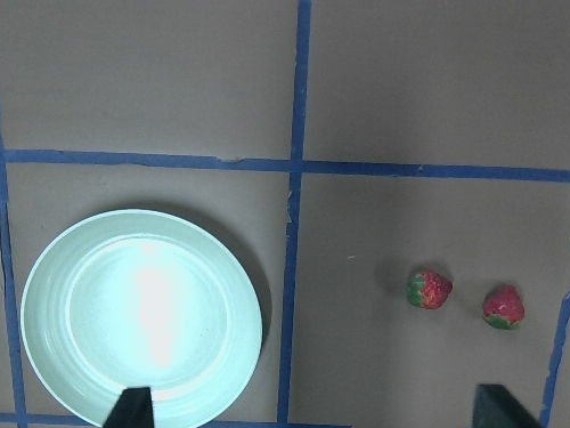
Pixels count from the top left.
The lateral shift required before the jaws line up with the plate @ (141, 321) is 13.0 centimetres to the left.
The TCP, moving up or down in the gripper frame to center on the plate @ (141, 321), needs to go 6.4 centimetres down.
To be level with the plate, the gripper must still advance 28.6 centimetres.
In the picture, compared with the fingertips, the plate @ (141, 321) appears higher.
